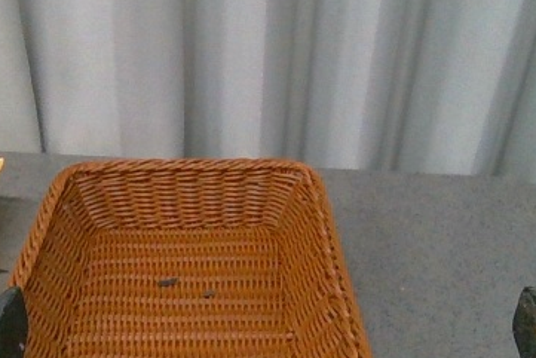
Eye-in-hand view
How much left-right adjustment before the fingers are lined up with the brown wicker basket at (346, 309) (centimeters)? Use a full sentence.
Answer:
To be in line with the brown wicker basket at (346, 309), the fingertips should slide 8.3 centimeters right.
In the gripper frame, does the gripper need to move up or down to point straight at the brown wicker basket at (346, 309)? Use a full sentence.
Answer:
To aim directly at the brown wicker basket at (346, 309), the end effector must shift, in its own frame, down.
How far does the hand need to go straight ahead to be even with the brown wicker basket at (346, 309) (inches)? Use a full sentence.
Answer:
To be level with the brown wicker basket at (346, 309), the gripper must still advance 8.7 inches.
